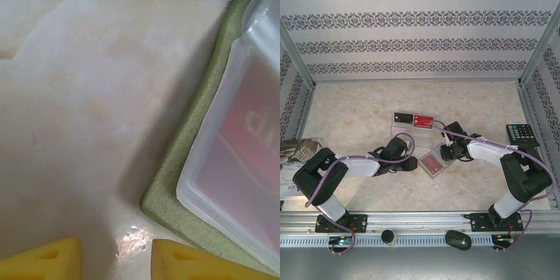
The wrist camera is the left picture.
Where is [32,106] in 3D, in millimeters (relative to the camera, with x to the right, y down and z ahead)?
(-30, -9, 88)

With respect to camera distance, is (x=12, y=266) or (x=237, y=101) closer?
(x=12, y=266)

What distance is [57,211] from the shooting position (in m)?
0.092

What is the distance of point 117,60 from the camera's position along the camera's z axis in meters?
0.103

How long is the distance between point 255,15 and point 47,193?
9.6 centimetres

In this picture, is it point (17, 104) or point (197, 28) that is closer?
point (17, 104)

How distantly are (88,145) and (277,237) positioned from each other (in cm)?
8.1

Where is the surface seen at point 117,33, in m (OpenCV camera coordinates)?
(-0.007, -0.034, 0.103)

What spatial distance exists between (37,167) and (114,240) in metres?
0.034

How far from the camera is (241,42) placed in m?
0.120

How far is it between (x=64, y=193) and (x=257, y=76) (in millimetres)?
81

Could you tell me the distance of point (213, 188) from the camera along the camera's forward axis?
0.360 ft

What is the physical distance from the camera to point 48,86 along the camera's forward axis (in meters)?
0.091

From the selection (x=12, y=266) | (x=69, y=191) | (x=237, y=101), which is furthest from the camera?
(x=237, y=101)

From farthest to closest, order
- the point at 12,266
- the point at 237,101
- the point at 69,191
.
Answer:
1. the point at 237,101
2. the point at 69,191
3. the point at 12,266

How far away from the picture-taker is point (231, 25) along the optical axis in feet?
0.411

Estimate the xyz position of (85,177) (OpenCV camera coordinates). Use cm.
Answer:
(-1.6, 1.1, 9.7)

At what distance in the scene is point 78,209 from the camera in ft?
0.313

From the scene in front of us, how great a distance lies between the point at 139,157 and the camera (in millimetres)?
107

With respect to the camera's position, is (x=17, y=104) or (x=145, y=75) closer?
(x=17, y=104)

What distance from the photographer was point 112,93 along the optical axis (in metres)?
0.102

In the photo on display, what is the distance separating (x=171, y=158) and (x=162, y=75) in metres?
0.029

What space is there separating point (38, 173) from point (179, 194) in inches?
1.69
